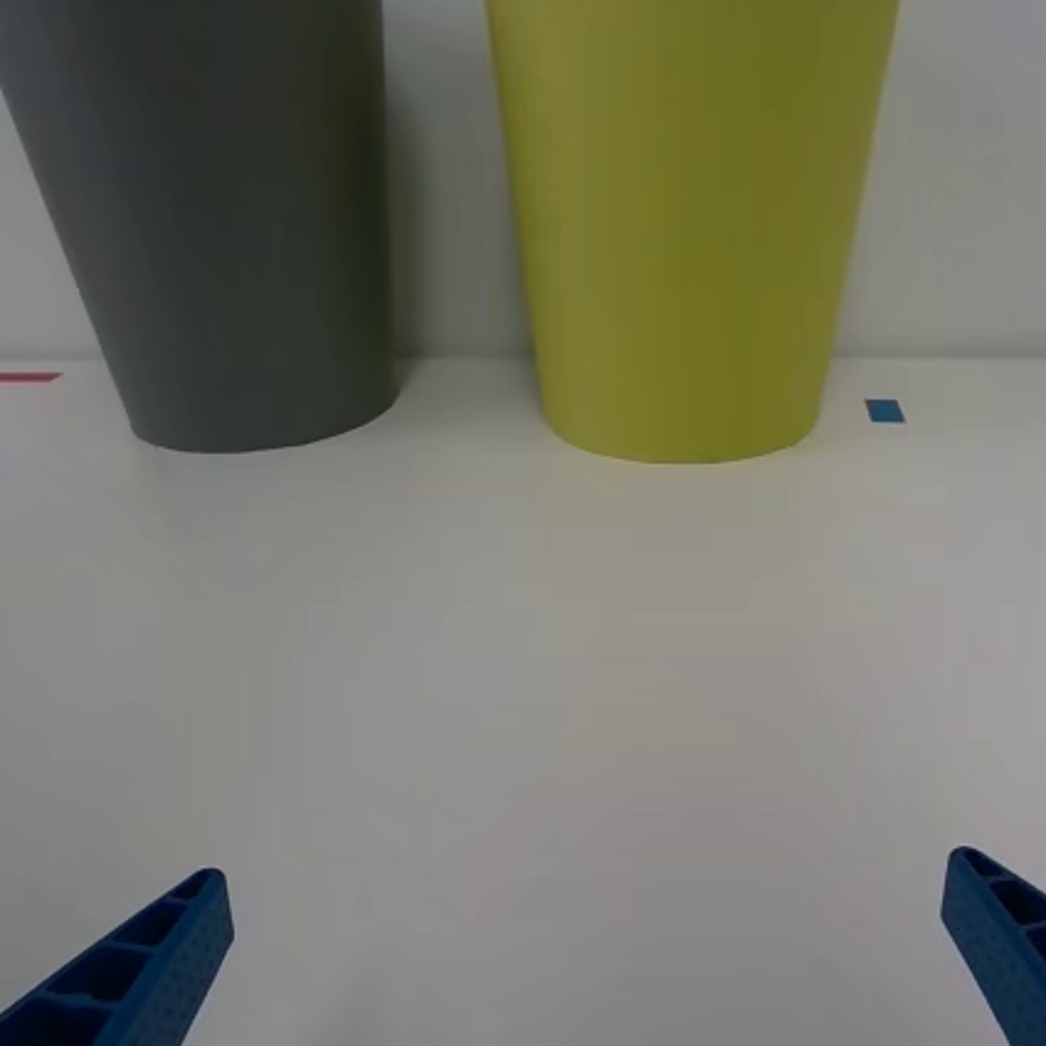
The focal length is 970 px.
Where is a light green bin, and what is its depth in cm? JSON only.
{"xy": [691, 186], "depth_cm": 41.7}
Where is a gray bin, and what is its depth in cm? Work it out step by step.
Pixel: (235, 186)
Edge pixels: (47, 208), (387, 196)
Apparent size = √((387 - 47)² + (208 - 196)²) = 340 px
True size ≈ 16.7 cm
Depth = focal length × true size / apparent size = 970 × 16.7 / 340 = 47.6 cm
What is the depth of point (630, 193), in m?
0.423
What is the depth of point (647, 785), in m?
0.293
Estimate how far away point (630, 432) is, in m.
0.493
